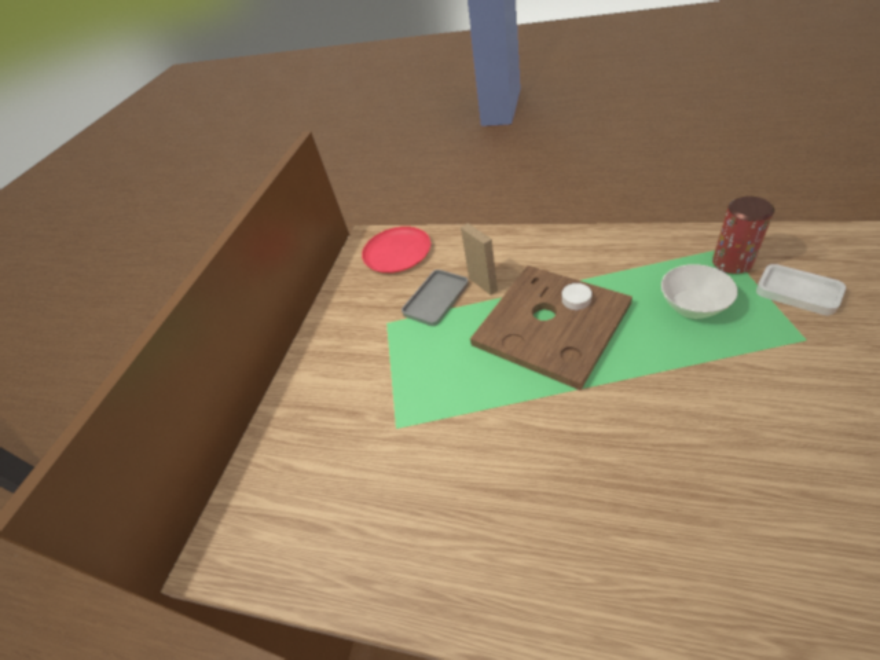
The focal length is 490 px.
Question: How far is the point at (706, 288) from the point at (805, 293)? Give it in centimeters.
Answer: 15 cm

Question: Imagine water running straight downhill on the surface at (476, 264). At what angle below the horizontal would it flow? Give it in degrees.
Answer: 90 degrees

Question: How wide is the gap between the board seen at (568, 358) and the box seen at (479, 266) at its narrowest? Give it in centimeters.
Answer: 3 cm

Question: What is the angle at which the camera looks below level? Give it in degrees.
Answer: 47 degrees

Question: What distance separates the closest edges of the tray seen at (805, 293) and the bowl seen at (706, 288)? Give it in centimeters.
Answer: 6 cm

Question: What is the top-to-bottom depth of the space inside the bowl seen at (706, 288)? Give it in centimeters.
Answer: 4 cm

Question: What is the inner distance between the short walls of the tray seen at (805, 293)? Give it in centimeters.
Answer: 10 cm

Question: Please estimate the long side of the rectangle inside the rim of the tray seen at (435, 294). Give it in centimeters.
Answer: 13 cm

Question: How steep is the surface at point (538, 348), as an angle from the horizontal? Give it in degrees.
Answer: 0 degrees

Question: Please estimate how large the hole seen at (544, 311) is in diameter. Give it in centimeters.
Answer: 4 cm

